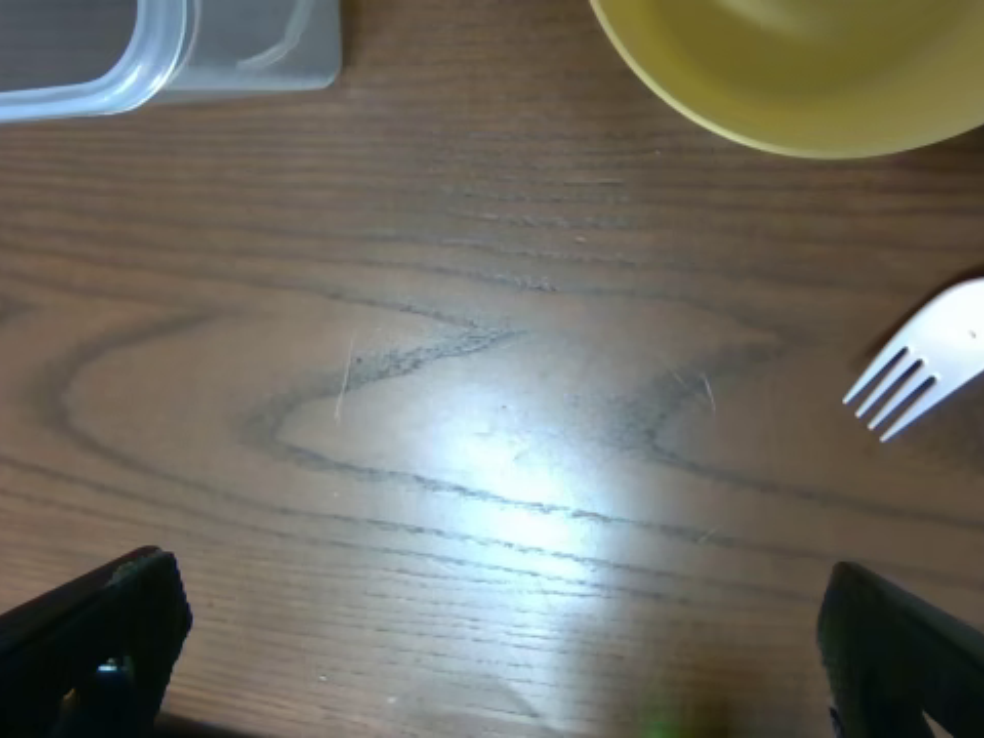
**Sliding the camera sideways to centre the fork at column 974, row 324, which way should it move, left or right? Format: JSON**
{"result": "right"}

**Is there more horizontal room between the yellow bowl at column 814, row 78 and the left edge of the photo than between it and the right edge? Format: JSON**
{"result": "yes"}

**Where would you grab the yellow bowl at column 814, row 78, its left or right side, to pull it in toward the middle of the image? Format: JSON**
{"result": "left"}

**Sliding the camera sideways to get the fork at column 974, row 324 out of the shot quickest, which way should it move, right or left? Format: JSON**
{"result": "left"}

